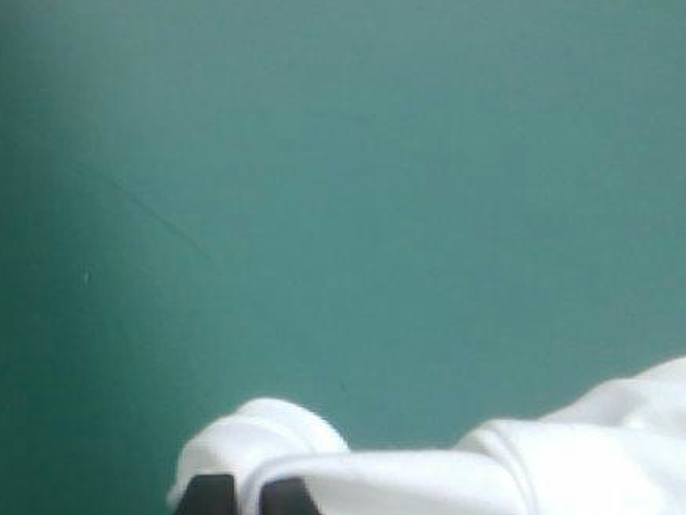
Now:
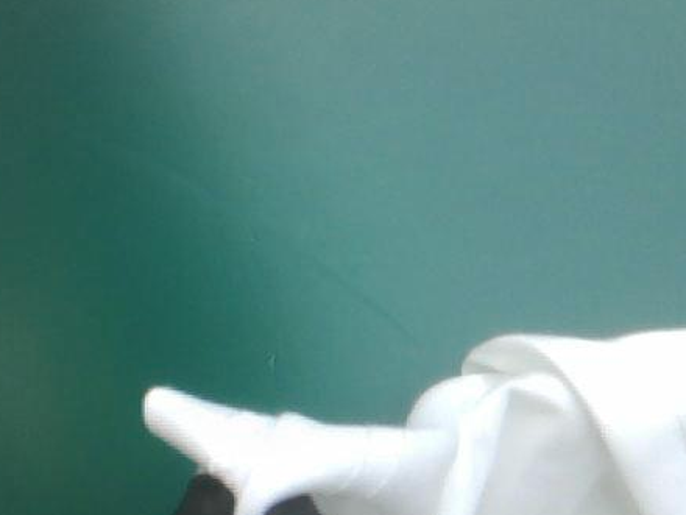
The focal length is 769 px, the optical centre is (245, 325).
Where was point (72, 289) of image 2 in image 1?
out of view
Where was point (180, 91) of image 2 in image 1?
[34, 49]
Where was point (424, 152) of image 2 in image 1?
[239, 114]
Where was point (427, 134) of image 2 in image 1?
[243, 101]
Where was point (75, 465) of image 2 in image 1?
out of view
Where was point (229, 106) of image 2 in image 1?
[77, 65]
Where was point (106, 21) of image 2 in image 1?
out of view
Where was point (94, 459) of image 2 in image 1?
out of view
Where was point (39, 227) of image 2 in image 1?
out of view
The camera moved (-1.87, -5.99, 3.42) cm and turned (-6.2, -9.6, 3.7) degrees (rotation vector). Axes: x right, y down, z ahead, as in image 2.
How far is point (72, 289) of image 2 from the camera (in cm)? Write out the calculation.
Match in image 1: out of view, so can't triangulate
Depth by eye ≈ 27.4 cm
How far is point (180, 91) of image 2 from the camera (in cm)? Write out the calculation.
Match in image 1: (34, 49)
Lens distortion: small
Corrected for the turn = (34, 49) rotated by (6.2, 9.6, -3.7) degrees = (141, -27)
Disparity in y = -27 − 91 = -118 px
Pixels from centre = -27 − 325 = -352 px
Depth = (focal length × move down − pixels from centre × move ahead) ÷ disparity = (769 × (-5.99) − (-352) × 3.42) ÷ (-118) = (-4606.31 − (-1203.84)) ÷ (-118) = -3402.47 ÷ (-118) = 28.8 cm
